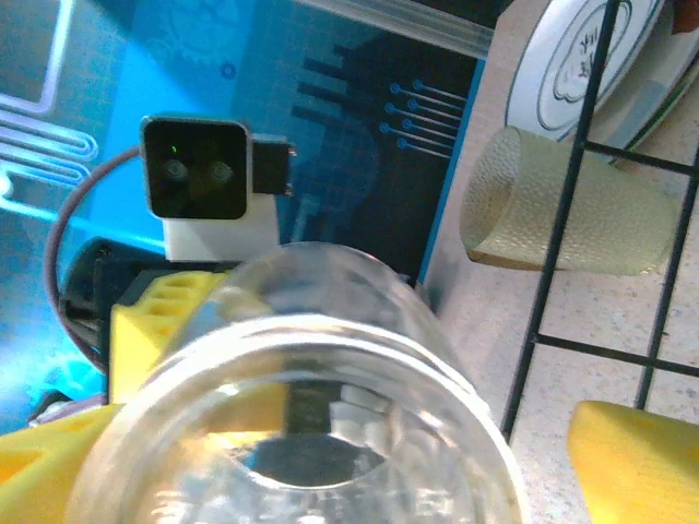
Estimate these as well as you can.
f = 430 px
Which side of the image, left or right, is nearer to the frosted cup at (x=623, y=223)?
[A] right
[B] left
[A]

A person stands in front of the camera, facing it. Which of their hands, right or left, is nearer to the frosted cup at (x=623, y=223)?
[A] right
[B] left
[B]

